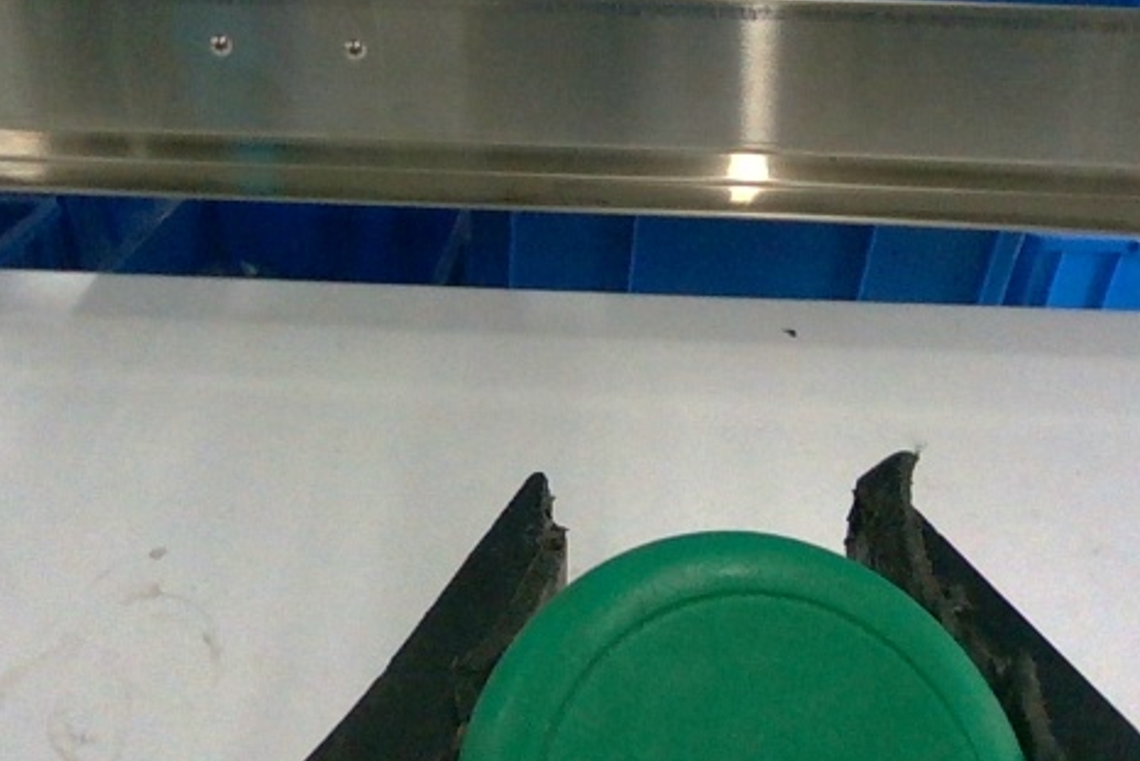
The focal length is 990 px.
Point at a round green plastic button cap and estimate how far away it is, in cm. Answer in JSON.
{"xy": [730, 691], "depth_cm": 6.6}
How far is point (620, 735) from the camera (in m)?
0.065
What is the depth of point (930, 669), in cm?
7.0
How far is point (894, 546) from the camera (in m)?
0.079
